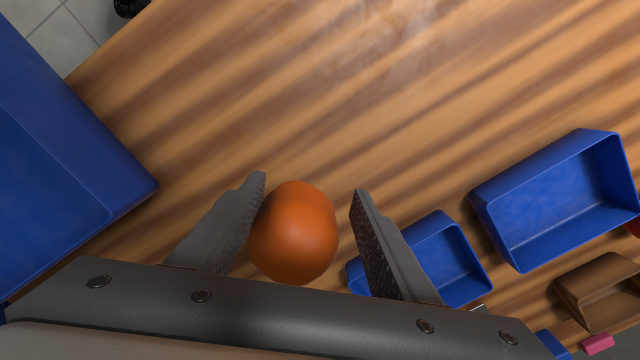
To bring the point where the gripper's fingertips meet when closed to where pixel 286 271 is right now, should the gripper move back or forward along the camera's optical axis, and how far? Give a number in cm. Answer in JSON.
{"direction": "back", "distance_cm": 4.7}

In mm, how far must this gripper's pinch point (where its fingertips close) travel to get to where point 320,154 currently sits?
177

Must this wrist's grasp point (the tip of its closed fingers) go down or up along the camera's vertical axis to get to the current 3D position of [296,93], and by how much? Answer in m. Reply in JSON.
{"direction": "up", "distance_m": 0.126}

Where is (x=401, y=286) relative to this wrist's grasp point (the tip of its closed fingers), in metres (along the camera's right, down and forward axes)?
(0.040, 0.030, -0.105)

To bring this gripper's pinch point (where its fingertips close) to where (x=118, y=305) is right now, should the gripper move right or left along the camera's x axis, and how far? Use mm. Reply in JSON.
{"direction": "left", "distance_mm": 36}

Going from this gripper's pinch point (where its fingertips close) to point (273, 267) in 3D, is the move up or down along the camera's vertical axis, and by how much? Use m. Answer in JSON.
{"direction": "down", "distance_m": 0.042}

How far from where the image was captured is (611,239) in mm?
437

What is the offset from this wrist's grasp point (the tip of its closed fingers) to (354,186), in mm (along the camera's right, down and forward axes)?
(60, -2, 187)

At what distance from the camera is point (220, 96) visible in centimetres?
35.0

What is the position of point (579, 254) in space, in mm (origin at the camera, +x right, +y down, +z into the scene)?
(434, 125, 445)

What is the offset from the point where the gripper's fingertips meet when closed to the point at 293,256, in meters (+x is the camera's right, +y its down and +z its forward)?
(-0.007, 0.034, -0.051)

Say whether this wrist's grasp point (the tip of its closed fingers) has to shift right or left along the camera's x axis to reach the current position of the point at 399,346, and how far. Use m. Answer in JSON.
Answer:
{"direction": "right", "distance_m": 0.028}

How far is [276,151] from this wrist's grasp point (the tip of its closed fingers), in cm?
18.3

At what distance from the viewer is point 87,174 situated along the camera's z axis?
290mm

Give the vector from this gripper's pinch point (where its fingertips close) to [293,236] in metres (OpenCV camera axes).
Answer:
(-0.007, 0.022, -0.051)

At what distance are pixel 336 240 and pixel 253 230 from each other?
0.05 m

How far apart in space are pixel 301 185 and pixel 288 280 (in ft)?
0.22

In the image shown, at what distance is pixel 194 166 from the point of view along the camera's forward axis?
0.38 meters

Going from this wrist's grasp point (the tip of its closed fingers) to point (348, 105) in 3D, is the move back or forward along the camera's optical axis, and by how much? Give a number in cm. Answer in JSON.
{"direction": "forward", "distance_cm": 15.0}

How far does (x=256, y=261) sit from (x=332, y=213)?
0.199 feet
